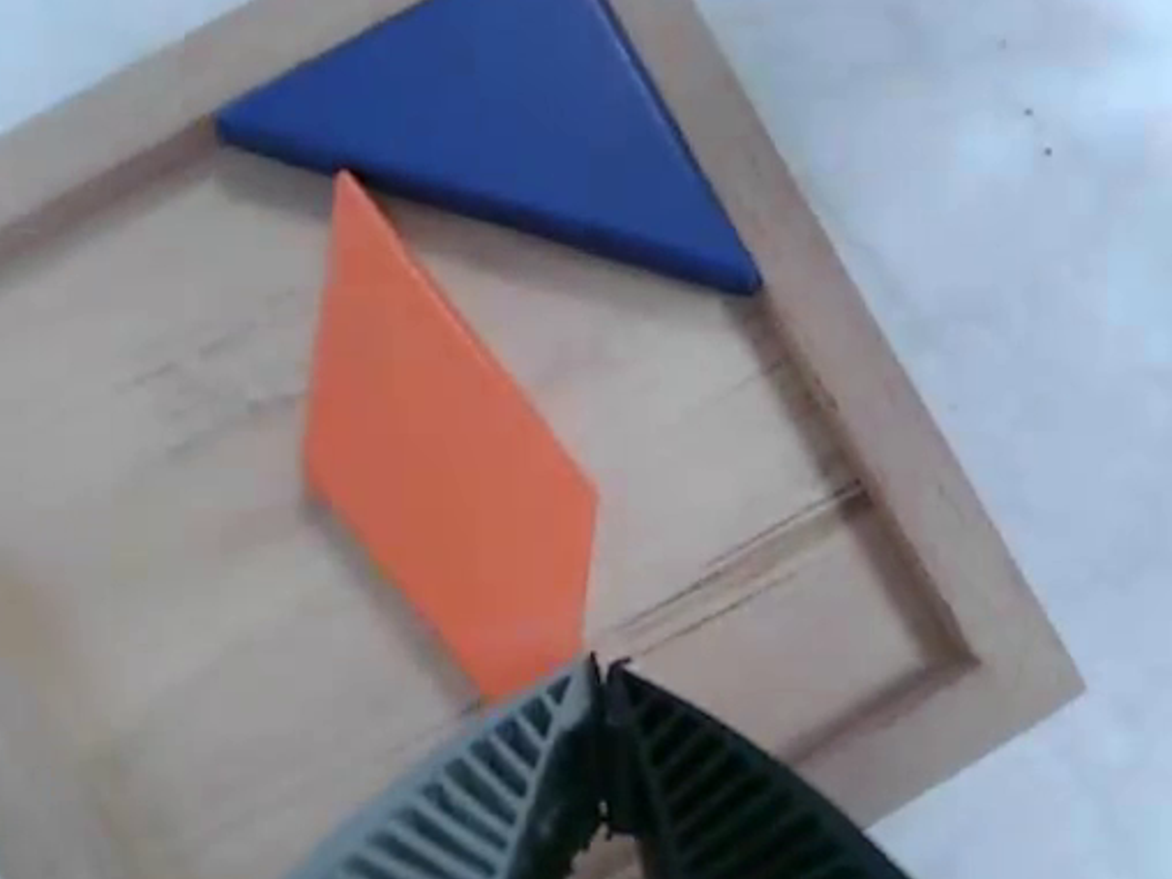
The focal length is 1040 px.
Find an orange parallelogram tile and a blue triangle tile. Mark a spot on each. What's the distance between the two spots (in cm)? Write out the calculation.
Orange parallelogram tile: pixel (439, 451), depth ≈ 12.5 cm
Blue triangle tile: pixel (501, 118), depth ≈ 12.4 cm
Difference across the image ≈ 4.0 cm
Depth difference = 12.5 − 12.4 = 0.1 cm
Distance = √(difference across the image² + depth difference²) = √(4.0² + 0.1²) = 4.0 cm
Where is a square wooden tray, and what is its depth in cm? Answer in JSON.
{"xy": [898, 478], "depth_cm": 13.1}
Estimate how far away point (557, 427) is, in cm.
13.0
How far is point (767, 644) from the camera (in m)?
0.131
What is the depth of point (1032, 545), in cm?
13.5
